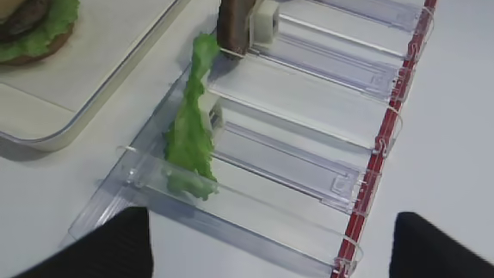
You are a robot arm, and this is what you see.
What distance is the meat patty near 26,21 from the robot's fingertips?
336 mm
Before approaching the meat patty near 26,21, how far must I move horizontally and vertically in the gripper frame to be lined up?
207 mm left, 34 mm up
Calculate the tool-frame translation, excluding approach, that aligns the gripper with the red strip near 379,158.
85 mm right, 70 mm down
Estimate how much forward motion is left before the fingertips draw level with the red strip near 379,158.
212 mm
